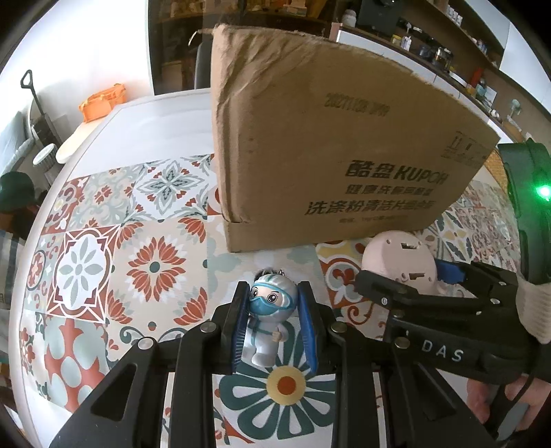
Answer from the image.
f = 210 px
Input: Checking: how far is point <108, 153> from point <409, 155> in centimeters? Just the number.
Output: 37.4
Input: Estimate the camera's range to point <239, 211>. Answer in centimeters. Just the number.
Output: 12.4
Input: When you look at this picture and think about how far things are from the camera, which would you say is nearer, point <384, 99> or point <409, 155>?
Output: point <384, 99>
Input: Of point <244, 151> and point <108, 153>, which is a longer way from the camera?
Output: point <108, 153>
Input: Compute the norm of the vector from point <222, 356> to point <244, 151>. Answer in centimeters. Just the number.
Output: 8.5
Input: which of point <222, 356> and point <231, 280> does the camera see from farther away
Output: point <231, 280>
